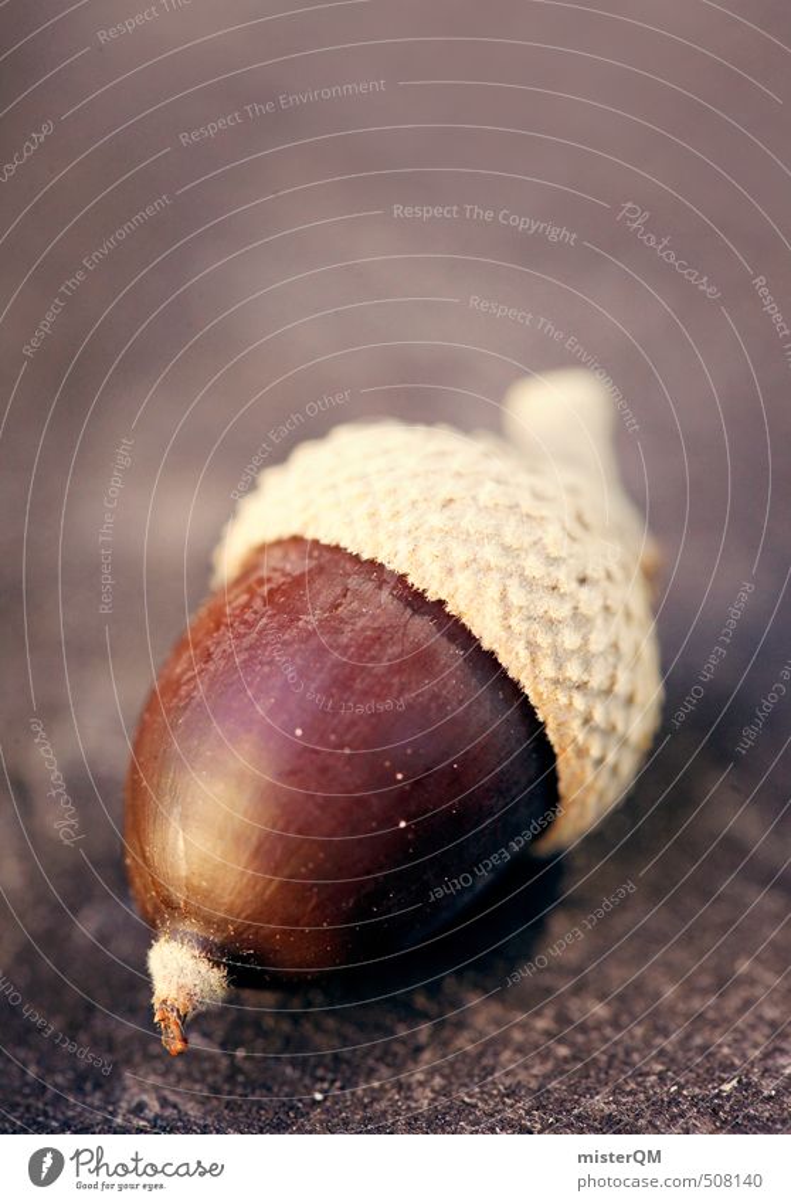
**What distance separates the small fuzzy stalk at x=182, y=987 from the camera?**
roughly 42 mm

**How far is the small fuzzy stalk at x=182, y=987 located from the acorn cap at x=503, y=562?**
roughly 18 mm

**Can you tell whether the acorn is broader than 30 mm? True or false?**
false

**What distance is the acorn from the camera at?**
roughly 42 mm

